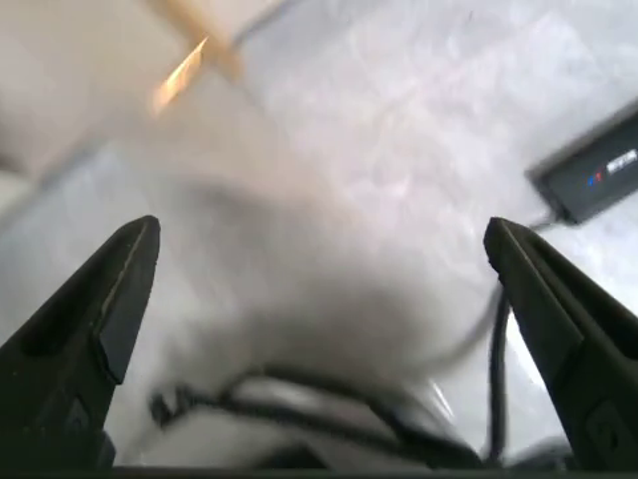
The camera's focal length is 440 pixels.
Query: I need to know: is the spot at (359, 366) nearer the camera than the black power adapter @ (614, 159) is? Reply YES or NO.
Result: NO.
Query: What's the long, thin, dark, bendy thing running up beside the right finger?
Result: A black cable
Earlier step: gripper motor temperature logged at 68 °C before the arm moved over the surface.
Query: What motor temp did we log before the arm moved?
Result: 68 °C
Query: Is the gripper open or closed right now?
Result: It's open, with a wide gap between the two fingers.
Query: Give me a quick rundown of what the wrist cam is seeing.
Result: Two black gripper fingers reach in from the left and right over a pale, mottled grey surface. Dark cables run along the bottom, and one leads up to a black box at the right edge. The upper left is blurry, with beige shapes and a shiny gold-coloured strip.
